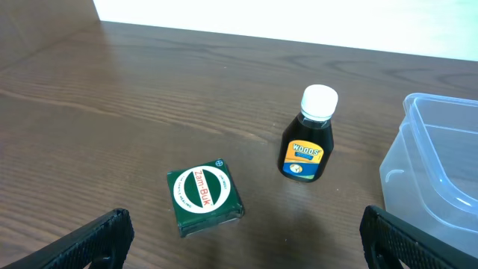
| fingertip distance (the white cap) | 15.6 centimetres |
| lateral correction for the dark bottle | right |
| the dark bottle along-axis offset from the fingertips | 14.1 centimetres |
